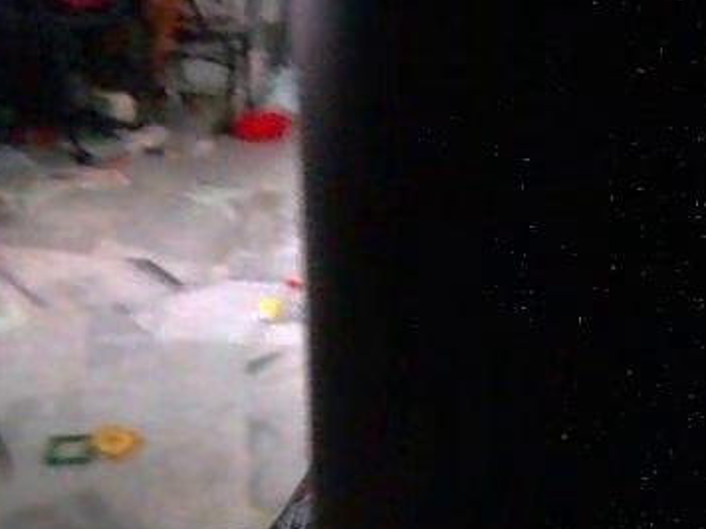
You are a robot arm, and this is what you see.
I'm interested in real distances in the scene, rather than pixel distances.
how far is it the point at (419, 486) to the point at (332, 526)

0.007 m

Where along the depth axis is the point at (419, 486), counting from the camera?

0.055 m

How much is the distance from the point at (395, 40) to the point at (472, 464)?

0.028 m

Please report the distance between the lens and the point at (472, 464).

0.055 m

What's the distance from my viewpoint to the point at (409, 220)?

0.051 m

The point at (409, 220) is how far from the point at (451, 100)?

0.008 m

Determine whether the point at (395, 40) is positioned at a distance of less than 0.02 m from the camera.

No

